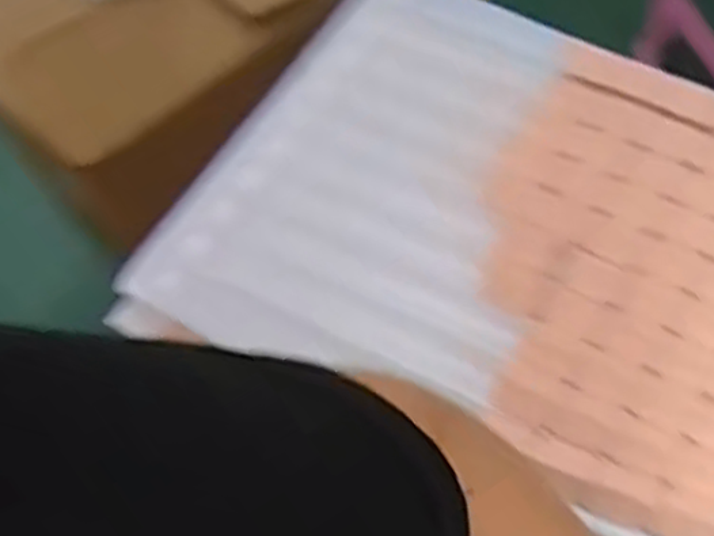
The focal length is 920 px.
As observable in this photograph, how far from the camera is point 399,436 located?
0.30 metres

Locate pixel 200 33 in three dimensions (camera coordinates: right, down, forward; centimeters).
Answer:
(-18.1, -28.4, 127.2)

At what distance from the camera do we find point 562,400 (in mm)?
499

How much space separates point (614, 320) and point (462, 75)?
0.25 meters

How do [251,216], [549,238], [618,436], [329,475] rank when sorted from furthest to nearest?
[251,216] > [549,238] > [618,436] > [329,475]

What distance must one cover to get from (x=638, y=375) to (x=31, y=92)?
38.80 inches

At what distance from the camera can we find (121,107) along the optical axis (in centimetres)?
129.2

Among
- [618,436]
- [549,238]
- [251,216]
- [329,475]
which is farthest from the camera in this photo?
[251,216]

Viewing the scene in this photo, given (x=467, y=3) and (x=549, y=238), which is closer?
(x=549, y=238)

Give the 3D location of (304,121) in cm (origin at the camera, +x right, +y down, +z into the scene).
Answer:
(-3.1, -9.7, 67.5)

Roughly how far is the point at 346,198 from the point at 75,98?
0.73 m

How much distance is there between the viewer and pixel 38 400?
24.1cm

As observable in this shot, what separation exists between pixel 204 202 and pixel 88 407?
0.40 metres

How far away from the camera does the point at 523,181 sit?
1.921ft

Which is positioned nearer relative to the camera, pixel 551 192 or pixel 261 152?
pixel 551 192

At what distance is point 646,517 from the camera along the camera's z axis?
0.45 meters

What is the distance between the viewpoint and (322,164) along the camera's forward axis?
2.175ft

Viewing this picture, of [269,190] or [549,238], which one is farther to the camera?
[269,190]

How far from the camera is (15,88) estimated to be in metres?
1.28

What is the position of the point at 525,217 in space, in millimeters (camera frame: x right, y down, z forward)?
(105, -31, 568)

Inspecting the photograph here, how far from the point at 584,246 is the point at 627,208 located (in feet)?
0.14

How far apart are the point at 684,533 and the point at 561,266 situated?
0.584 feet

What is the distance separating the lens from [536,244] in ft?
1.82
